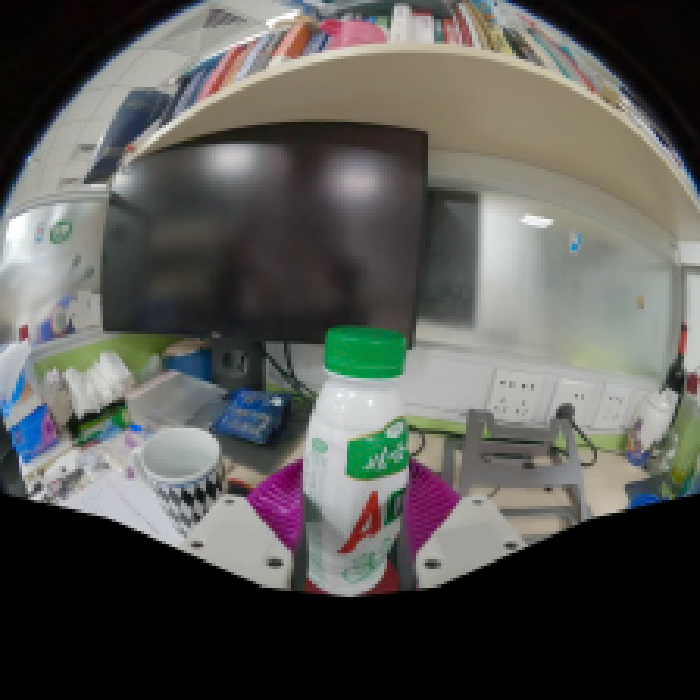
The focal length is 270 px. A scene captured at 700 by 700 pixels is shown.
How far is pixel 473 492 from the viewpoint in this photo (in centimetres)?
29.7

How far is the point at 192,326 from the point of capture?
1.197 ft

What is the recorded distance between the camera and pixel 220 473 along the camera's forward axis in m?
0.19

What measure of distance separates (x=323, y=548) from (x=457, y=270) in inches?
15.27

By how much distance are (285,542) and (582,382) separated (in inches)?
18.67

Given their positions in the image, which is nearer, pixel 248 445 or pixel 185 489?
pixel 185 489

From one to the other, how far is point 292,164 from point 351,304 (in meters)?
0.21

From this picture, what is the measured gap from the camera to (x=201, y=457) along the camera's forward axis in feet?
0.73

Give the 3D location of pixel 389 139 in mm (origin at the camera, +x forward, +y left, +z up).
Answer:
(289, -51, 287)

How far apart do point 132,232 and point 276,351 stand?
35.3cm

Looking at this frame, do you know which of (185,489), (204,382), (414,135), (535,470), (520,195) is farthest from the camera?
(204,382)

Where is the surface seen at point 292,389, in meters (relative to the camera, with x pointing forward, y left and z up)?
(0.490, 0.109, -0.074)

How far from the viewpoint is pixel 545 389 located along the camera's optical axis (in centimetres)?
35.3

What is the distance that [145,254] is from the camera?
0.33 metres

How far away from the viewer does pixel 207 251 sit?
333 millimetres

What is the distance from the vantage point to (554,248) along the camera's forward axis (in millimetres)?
316

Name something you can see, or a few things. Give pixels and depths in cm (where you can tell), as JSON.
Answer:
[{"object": "bottle", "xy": [360, 464], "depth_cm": 9.6}, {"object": "monitor", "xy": [264, 229], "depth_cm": 32.7}, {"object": "mug", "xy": [182, 473]}, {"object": "bench", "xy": [242, 476], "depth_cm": 30.6}]

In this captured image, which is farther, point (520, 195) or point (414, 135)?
point (520, 195)
